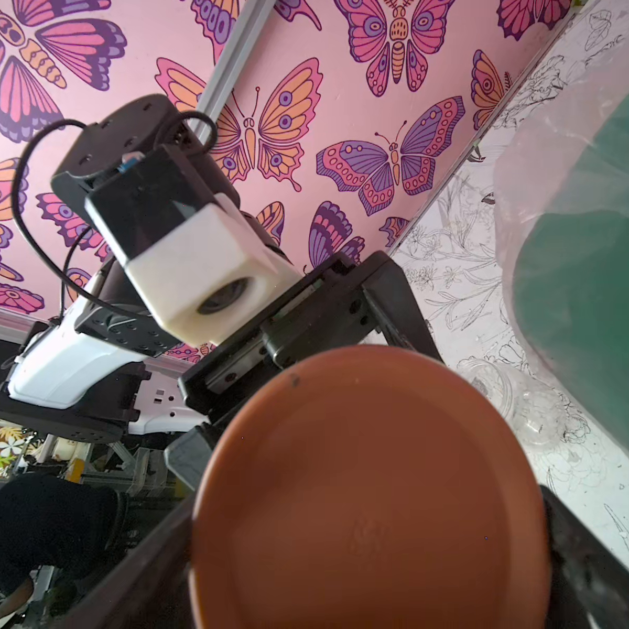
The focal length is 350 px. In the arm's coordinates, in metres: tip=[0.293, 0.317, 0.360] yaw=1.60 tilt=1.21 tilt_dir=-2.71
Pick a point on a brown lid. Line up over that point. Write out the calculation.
Brown lid: pixel (370, 507)
Where the gripper would land: (368, 510)
Error right in the picture: about 0.016 m
Error up in the picture: about -0.001 m
Picture right, in the arm's axes = (cos(yaw), sin(yaw)) = (cos(1.60), sin(1.60)) = (-0.029, 1.000)
Picture up, in the arm's axes = (-sin(yaw), cos(yaw)) = (-1.000, -0.029)
Move = error right * picture right + error up * picture up = 0.016 * (-0.029, 1.000) + (-0.001) * (-1.000, -0.029) = (0.001, 0.016) m
New position = tip + move = (0.293, 0.317) + (0.001, 0.016) = (0.294, 0.333) m
Distance to move = sqrt(0.001^2 + 0.016^2) = 0.016 m
Already lined up (within 0.02 m)? 0.016 < 0.02, so yes
